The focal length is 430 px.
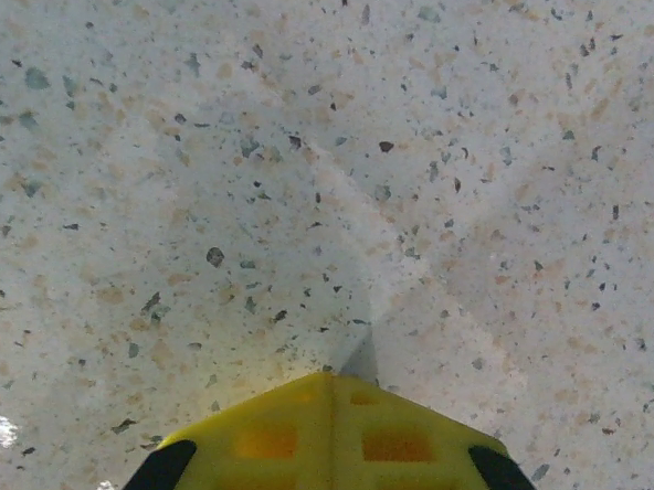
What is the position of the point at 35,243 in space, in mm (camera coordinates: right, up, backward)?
(-52, 0, -76)

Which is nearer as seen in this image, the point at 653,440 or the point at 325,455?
the point at 325,455

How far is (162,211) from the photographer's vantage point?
0.08 m

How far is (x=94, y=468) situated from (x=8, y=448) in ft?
0.05

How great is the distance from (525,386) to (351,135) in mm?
73

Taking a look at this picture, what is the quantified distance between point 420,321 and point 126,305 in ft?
0.20

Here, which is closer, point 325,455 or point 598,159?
point 325,455

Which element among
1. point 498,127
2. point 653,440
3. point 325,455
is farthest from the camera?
point 653,440

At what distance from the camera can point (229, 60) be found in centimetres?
7.7

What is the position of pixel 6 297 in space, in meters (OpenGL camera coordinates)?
(-0.058, -0.009, -0.077)

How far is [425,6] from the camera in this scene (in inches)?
3.23

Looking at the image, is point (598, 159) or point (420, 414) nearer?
point (420, 414)

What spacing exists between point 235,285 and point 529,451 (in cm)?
8.5

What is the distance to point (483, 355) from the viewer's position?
0.10 metres

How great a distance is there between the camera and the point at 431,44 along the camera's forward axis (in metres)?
0.08

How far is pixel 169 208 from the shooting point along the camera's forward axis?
0.261 feet

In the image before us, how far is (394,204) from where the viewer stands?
88 mm

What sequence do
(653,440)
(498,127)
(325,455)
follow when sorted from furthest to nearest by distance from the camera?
(653,440) → (498,127) → (325,455)

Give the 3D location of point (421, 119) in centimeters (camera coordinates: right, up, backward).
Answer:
(1.9, 2.5, -8.6)

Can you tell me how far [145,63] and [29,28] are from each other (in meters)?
0.02

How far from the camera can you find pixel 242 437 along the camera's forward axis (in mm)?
70

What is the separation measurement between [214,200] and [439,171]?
46mm

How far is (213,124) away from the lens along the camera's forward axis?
78 mm
